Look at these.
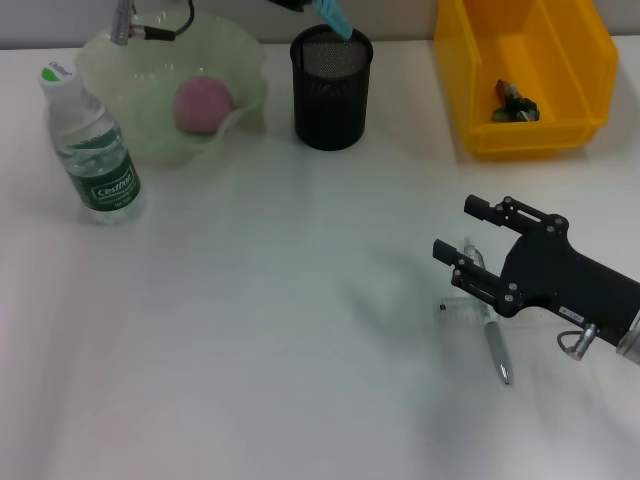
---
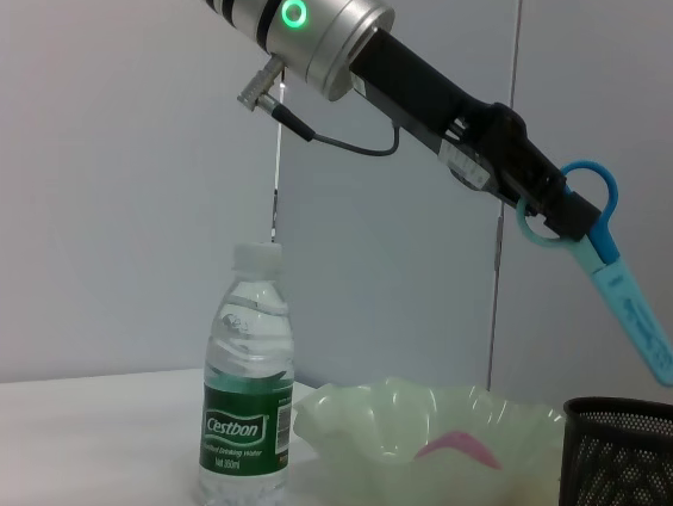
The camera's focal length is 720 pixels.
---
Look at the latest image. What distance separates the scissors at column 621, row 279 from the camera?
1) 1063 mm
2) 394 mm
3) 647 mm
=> 2
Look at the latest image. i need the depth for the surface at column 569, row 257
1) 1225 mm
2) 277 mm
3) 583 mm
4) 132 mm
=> 3
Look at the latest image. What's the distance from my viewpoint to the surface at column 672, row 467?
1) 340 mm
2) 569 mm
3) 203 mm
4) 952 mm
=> 1
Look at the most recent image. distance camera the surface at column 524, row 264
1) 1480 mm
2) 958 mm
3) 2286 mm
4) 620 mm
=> 4
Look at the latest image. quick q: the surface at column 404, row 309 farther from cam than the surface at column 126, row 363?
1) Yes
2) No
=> 2
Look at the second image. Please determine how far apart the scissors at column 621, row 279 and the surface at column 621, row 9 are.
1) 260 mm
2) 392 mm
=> 1
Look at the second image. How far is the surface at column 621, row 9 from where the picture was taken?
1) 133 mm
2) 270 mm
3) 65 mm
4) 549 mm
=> 4
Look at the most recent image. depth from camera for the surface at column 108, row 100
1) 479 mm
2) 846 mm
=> 2
